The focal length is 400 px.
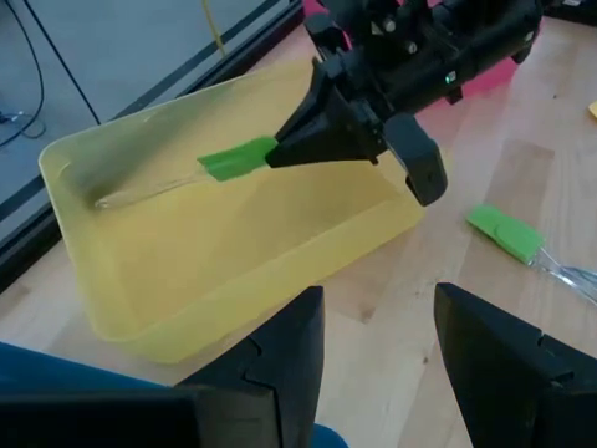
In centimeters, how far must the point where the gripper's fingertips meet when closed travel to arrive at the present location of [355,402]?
17.0

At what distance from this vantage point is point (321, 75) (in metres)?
0.283

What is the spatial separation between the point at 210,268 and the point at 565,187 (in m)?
0.319

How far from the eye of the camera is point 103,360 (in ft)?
0.931

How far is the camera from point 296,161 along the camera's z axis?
304 mm

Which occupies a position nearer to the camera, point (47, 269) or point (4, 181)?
point (47, 269)

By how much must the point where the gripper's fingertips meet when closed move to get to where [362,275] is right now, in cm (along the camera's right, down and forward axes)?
(2.8, 1.9, 19.7)

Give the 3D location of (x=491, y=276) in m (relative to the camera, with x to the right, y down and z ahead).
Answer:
(0.149, 0.041, 0.296)

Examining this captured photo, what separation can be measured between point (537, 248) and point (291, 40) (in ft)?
1.271

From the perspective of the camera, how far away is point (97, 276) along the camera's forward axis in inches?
11.16

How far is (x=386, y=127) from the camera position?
228mm

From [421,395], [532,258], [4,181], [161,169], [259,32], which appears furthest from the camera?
[4,181]

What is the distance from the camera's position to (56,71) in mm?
2168

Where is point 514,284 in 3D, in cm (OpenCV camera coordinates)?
(16.4, 4.6, 29.0)

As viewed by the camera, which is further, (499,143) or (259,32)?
(259,32)

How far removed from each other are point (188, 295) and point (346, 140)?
0.531 feet

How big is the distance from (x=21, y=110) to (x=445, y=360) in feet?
7.766

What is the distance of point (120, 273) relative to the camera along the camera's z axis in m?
0.320

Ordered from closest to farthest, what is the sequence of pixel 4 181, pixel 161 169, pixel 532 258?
1. pixel 532 258
2. pixel 161 169
3. pixel 4 181

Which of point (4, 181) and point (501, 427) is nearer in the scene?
point (501, 427)

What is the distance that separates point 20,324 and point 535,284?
0.378 meters

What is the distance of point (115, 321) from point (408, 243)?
21.6 cm

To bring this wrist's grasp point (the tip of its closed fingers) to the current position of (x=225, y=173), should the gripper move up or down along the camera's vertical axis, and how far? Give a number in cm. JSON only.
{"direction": "up", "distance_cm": 5.8}

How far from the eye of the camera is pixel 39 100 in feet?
6.654

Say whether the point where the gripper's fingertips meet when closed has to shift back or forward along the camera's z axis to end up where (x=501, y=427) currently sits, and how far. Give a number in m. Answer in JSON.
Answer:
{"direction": "back", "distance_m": 0.040}

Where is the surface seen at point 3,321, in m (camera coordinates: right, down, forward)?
(-0.210, 0.070, 0.307)

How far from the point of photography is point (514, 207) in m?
0.335
